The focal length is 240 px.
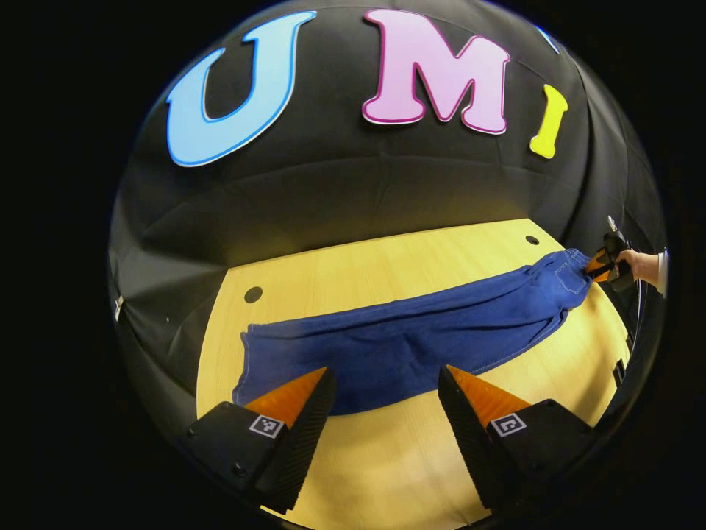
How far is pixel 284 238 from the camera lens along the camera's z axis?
1.749 feet

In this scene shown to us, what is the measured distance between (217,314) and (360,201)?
1.441 ft

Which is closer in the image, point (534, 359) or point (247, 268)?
point (534, 359)

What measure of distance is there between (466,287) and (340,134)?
40.6 cm

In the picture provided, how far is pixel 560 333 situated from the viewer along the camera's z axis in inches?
11.50

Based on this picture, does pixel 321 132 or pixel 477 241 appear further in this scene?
pixel 477 241

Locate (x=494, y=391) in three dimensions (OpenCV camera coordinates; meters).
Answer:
(0.074, 0.079, 0.093)

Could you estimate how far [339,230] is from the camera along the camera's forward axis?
537 mm

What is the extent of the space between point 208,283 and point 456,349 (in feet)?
2.14

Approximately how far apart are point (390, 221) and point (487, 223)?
30.3 centimetres

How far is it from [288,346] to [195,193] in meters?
0.40

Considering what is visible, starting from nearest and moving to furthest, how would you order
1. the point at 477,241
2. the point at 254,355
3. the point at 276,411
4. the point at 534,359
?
the point at 276,411, the point at 534,359, the point at 254,355, the point at 477,241

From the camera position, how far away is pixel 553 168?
419 millimetres

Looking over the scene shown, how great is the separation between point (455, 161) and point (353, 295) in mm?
383

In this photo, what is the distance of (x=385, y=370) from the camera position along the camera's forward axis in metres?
0.32

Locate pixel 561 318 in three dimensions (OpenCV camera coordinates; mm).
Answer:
(404, 120, 314)

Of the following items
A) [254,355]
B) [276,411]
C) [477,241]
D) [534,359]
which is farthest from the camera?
[477,241]

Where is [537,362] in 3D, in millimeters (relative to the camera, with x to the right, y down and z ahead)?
(298, 185, 265)

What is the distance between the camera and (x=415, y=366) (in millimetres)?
317

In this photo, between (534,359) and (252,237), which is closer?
(534,359)

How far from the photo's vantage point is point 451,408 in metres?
0.10

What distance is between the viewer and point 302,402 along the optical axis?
0.10 meters

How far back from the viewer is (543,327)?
1.029 feet
